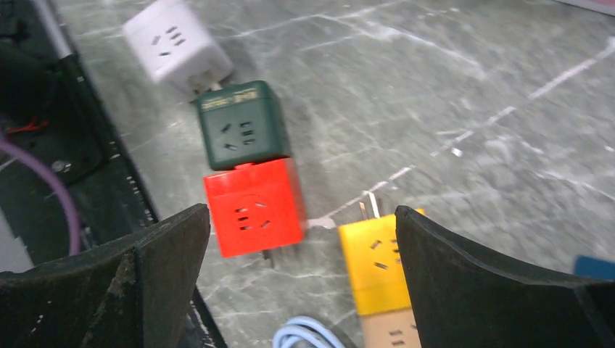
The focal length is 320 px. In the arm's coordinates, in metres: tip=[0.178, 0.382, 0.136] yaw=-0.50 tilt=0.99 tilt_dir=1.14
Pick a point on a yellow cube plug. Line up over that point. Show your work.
Yellow cube plug: pixel (368, 237)
Spot straight below the gripper: (324, 211)
Gap right in the image ≈ 0.035 m
Gap up in the image ≈ -0.018 m
Image right, in the arm's axes = (cos(yaw), sin(yaw)) = (cos(-0.50), sin(-0.50)) = (0.878, -0.479)
Image up, in the arm's axes = (-sin(yaw), cos(yaw)) = (0.479, 0.878)
Move = gap right * image right + gap up * image up = 0.035 * (0.878, -0.479) + (-0.018) * (0.479, 0.878) = (0.022, -0.033) m
Target = tip + move = (0.178, 0.382) + (0.022, -0.033) = (0.200, 0.349) m
Distance to move = sqrt(0.022^2 + (-0.033)^2) = 0.040 m
Lined up to begin with (within 0.02 m)? 0.040 >= 0.02, so no
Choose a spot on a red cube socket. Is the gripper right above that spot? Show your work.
Red cube socket: pixel (257, 209)
Spot straight below the gripper: (324, 211)
Gap right in the image ≈ -0.040 m
Gap up in the image ≈ 0.001 m
Image right, in the arm's axes = (cos(yaw), sin(yaw)) = (cos(-0.50), sin(-0.50)) = (0.878, -0.479)
Image up, in the arm's axes = (-sin(yaw), cos(yaw)) = (0.479, 0.878)
Move = gap right * image right + gap up * image up = -0.040 * (0.878, -0.479) + 0.001 * (0.479, 0.878) = (-0.035, 0.020) m
Target = tip + move = (0.178, 0.382) + (-0.035, 0.020) = (0.143, 0.402) m
Distance to move = sqrt((-0.035)^2 + 0.020^2) = 0.040 m
Lined up (within 0.02 m)? 0.040 >= 0.02, so no
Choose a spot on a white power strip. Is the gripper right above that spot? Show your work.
White power strip: pixel (182, 57)
Spot straight below the gripper: (324, 211)
Gap right in the image ≈ -0.100 m
Gap up in the image ≈ 0.115 m
Image right, in the arm's axes = (cos(yaw), sin(yaw)) = (cos(-0.50), sin(-0.50)) = (0.878, -0.479)
Image up, in the arm's axes = (-sin(yaw), cos(yaw)) = (0.479, 0.878)
Move = gap right * image right + gap up * image up = -0.100 * (0.878, -0.479) + 0.115 * (0.479, 0.878) = (-0.033, 0.149) m
Target = tip + move = (0.178, 0.382) + (-0.033, 0.149) = (0.145, 0.531) m
Distance to move = sqrt((-0.033)^2 + 0.149^2) = 0.153 m
Lined up (within 0.02 m)? 0.153 >= 0.02, so no
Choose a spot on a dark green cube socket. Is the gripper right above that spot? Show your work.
Dark green cube socket: pixel (240, 109)
Spot straight below the gripper: (324, 211)
Gap right in the image ≈ -0.053 m
Gap up in the image ≈ 0.072 m
Image right, in the arm's axes = (cos(yaw), sin(yaw)) = (cos(-0.50), sin(-0.50)) = (0.878, -0.479)
Image up, in the arm's axes = (-sin(yaw), cos(yaw)) = (0.479, 0.878)
Move = gap right * image right + gap up * image up = -0.053 * (0.878, -0.479) + 0.072 * (0.479, 0.878) = (-0.012, 0.089) m
Target = tip + move = (0.178, 0.382) + (-0.012, 0.089) = (0.166, 0.471) m
Distance to move = sqrt((-0.012)^2 + 0.089^2) = 0.090 m
Lined up (within 0.02 m)? 0.090 >= 0.02, so no
